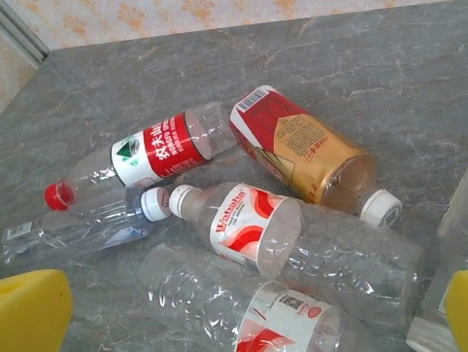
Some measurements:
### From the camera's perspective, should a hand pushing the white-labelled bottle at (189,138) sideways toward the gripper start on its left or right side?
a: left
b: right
a

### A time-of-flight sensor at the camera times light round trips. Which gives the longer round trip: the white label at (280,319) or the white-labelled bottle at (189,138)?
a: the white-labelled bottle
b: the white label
a

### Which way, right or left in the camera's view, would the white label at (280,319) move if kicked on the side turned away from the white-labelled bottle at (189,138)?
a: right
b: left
b

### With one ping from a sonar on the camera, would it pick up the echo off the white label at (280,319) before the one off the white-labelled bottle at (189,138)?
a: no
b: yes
b

